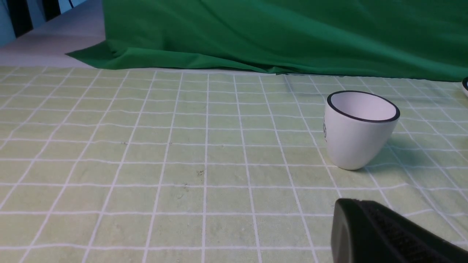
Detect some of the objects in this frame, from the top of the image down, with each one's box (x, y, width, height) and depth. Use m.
green cloth: [69, 0, 399, 81]; 0.626 m
white cup: [323, 91, 77, 79]; 0.339 m

